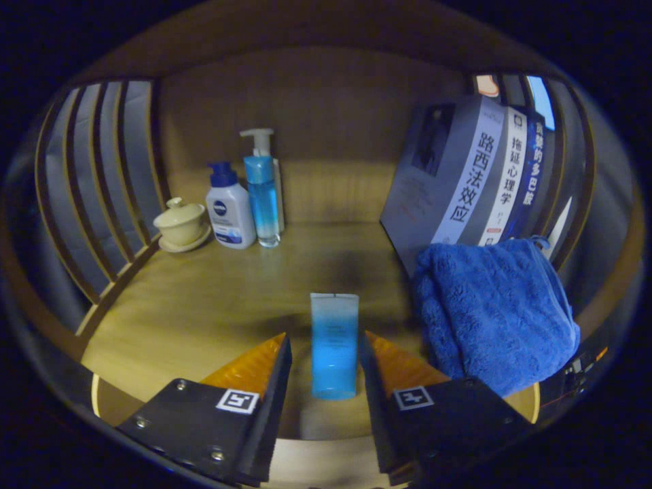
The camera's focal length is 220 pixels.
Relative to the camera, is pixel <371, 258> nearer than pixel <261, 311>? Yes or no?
No
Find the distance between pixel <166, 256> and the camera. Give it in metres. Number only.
0.272
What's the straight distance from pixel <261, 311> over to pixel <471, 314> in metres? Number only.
0.183
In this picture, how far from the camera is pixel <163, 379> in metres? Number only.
0.115
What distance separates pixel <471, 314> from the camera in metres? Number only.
0.125
